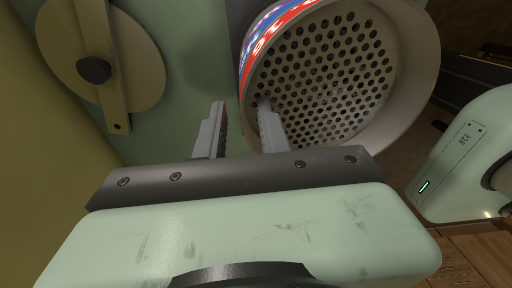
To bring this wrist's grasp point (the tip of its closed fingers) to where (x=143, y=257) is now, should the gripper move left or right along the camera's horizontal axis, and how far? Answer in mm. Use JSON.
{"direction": "left", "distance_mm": 18}

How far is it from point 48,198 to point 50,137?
0.082m

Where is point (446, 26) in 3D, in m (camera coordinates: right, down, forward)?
(0.993, -0.612, 0.939)

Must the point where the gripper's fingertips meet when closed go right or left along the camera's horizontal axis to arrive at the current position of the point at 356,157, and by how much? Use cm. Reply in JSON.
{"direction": "right", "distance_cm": 5.4}

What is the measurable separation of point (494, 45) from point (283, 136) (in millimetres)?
1610

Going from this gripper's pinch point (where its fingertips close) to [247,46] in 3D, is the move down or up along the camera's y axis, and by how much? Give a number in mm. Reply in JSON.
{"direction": "up", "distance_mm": 62}

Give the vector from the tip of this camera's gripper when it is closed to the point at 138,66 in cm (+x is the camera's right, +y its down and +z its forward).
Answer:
(-15.4, -7.9, 9.5)

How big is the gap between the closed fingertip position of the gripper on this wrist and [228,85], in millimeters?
154

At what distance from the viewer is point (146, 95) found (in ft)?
0.926

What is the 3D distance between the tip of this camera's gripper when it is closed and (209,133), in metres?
0.054

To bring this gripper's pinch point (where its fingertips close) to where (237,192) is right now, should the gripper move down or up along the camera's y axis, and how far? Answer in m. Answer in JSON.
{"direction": "down", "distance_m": 0.048}

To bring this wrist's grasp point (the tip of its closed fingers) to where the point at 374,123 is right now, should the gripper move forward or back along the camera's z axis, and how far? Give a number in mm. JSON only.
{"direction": "forward", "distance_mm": 32}

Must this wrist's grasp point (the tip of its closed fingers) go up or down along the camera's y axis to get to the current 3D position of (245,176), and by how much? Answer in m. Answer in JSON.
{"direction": "down", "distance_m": 0.044}

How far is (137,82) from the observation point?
10.59 inches

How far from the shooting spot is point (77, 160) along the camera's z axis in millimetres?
284

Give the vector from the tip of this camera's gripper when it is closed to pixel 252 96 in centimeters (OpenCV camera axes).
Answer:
(1.0, -1.3, 0.6)

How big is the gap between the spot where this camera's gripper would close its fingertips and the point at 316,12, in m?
0.091

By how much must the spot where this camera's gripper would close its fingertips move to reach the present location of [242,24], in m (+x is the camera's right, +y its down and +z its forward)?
(-0.005, -0.123, 0.071)

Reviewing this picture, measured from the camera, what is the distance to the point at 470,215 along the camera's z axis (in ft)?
1.375
